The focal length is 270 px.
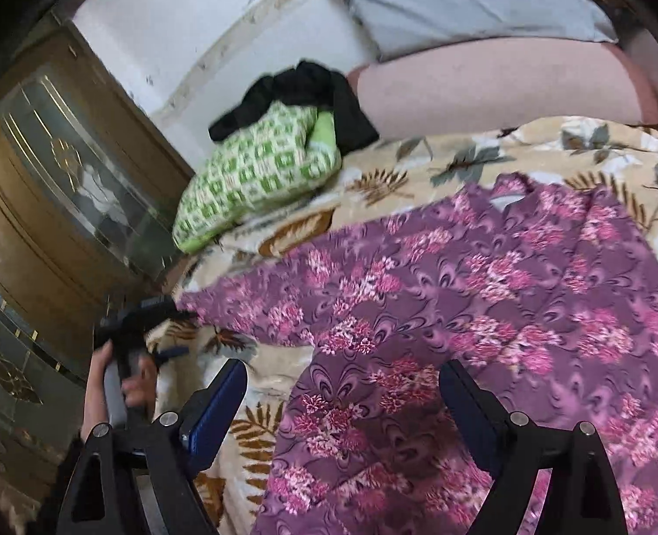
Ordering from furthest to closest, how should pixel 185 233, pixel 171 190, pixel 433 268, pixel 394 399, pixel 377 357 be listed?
1. pixel 171 190
2. pixel 185 233
3. pixel 433 268
4. pixel 377 357
5. pixel 394 399

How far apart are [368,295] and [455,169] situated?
0.269 m

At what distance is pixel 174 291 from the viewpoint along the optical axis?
2.167 feet

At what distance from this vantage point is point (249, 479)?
0.213 metres

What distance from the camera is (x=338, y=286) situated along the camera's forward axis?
336 millimetres

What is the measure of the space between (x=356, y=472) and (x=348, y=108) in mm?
621

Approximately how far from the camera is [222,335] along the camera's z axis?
0.413m

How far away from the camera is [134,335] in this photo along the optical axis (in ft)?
0.879

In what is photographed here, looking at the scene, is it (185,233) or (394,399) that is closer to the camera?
(394,399)

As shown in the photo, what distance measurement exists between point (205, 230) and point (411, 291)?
547 mm

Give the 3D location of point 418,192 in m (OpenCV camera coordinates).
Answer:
(0.138, -0.119, 0.393)

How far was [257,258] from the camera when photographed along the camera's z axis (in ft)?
1.709

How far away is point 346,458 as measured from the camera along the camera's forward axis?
0.619ft

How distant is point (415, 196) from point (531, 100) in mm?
318

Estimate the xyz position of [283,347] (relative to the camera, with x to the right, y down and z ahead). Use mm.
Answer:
(-59, 102, 330)

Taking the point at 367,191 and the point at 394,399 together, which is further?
the point at 367,191

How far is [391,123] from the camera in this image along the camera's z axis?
48.1cm

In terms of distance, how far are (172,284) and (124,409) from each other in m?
0.586

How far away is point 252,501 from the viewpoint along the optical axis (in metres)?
0.194

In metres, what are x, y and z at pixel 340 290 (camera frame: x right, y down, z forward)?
(0.014, 0.028, 0.329)

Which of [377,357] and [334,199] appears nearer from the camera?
[377,357]

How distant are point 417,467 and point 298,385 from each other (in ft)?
0.456

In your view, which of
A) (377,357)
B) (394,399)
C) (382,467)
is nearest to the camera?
(382,467)
